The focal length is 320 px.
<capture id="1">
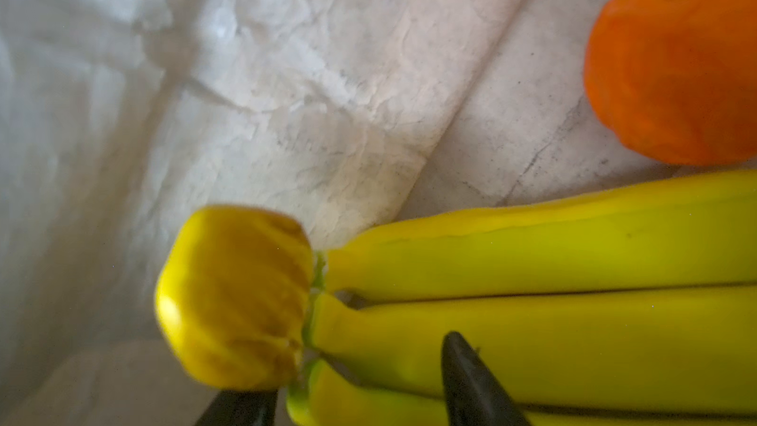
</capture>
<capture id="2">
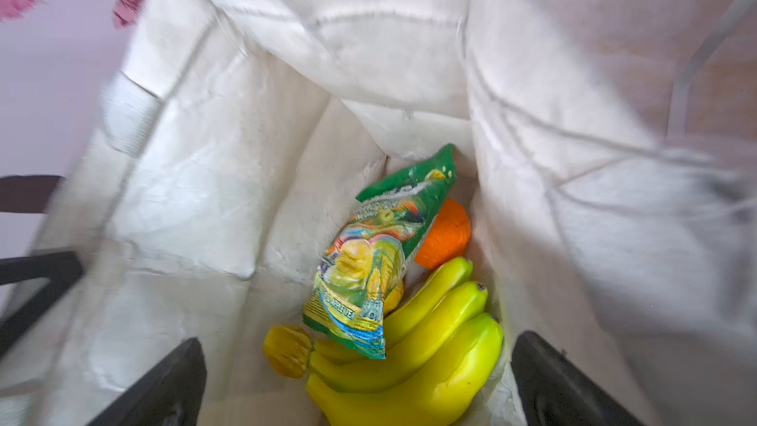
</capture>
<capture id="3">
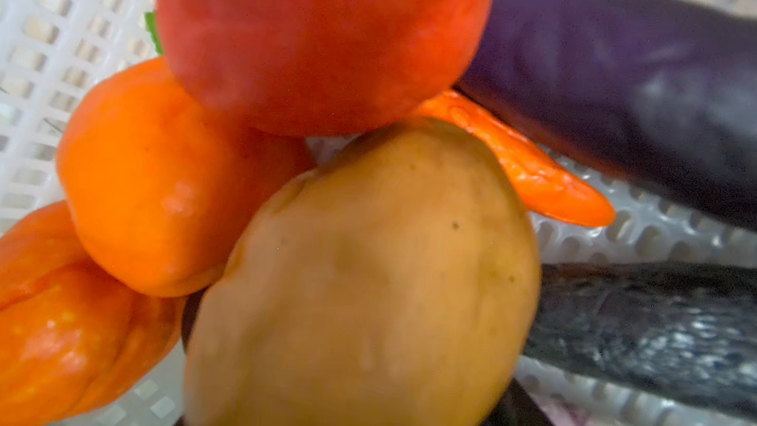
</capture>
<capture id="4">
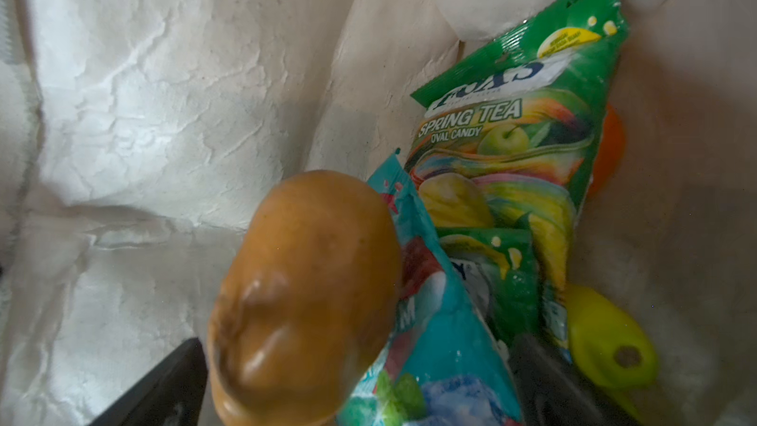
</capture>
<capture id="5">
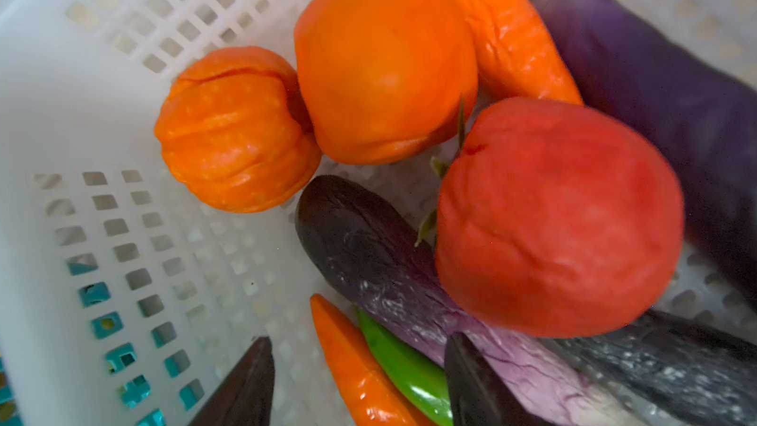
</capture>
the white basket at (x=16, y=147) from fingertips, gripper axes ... Left: 11.4 centimetres, up: 4.6 centimetres and forward: 3.8 centimetres.
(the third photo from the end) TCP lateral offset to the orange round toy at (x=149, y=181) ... Left: 5.2 centimetres.
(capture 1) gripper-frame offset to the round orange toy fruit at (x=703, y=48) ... Right: 9.9 centimetres, up: 7.6 centimetres and forward: 3.2 centimetres.
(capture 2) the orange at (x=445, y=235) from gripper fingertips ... 20.8 centimetres.
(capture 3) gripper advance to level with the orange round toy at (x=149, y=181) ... 1.0 centimetres.
